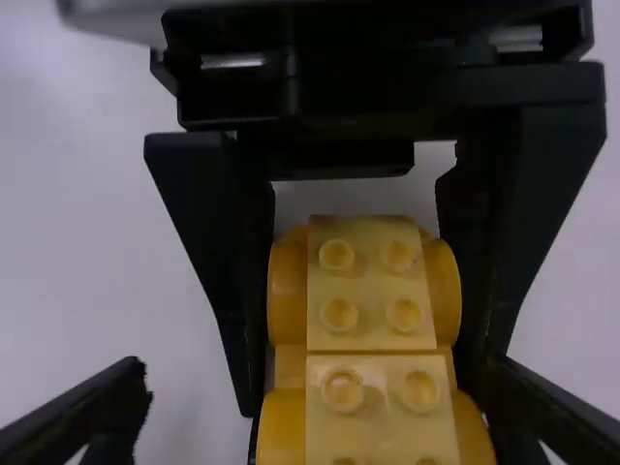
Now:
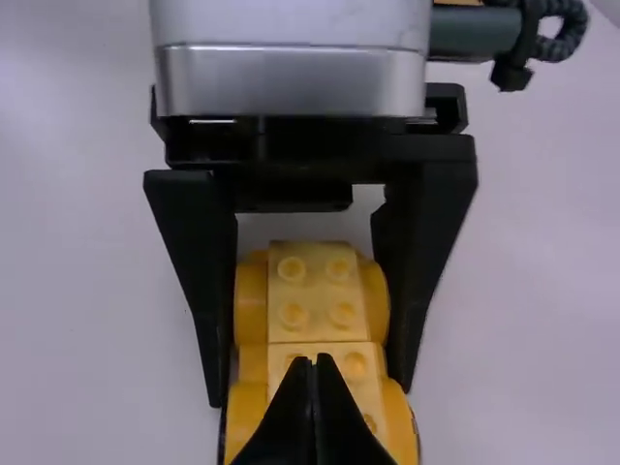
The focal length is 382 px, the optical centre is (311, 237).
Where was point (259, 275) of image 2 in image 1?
[297, 260]
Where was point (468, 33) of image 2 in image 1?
moved
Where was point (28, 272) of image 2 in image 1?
[53, 255]
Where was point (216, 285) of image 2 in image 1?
[244, 279]
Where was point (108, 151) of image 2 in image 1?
[132, 115]
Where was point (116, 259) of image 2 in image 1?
[143, 238]
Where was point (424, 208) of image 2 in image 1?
[519, 175]
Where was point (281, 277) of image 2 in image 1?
[323, 265]
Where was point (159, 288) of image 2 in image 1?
[189, 270]
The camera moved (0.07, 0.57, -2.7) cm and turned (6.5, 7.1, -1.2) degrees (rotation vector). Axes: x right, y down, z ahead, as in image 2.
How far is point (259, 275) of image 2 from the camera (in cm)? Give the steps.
In image 1: (297, 260)
Lens distortion: small
Without the rotation = (297, 260) rotated by (-6.5, -7.1, 1.2) degrees = (248, 304)
Disparity in y = 304 − 275 = 29 px
Pixels from centre = 304 − 237 = 67 px
Depth = (focal length × move down − pixels from centre × move ahead) ÷ disparity = (382 × 0.57 − 67 × (-2.7)) ÷ 29 = (217.74 − (-180.9)) ÷ 29 = 398.64 ÷ 29 = 13.7 cm
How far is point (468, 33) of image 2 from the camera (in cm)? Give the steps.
In image 1: it moved, so can't triangulate
Estimated depth ≈ 7.6 cm
